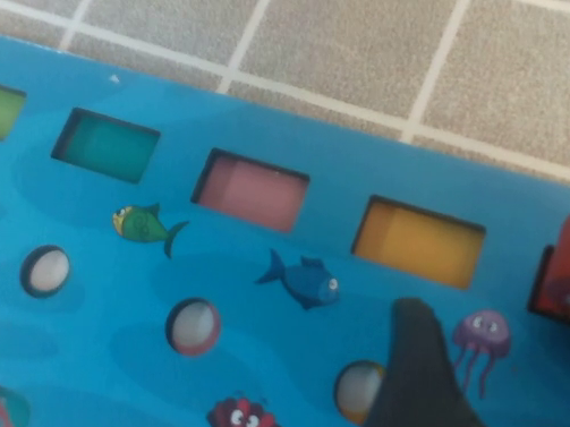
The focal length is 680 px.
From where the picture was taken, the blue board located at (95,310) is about 155 mm away.
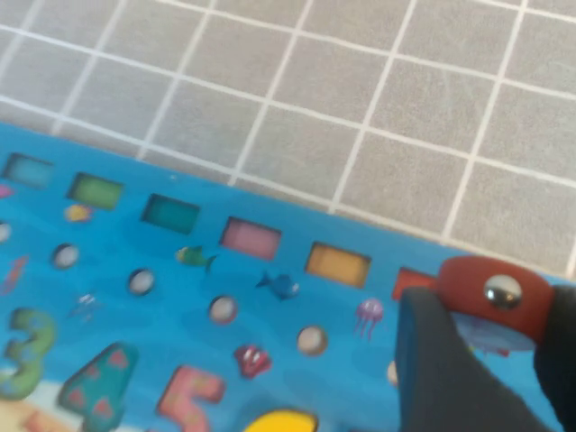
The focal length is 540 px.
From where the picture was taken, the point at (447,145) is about 239 mm away.
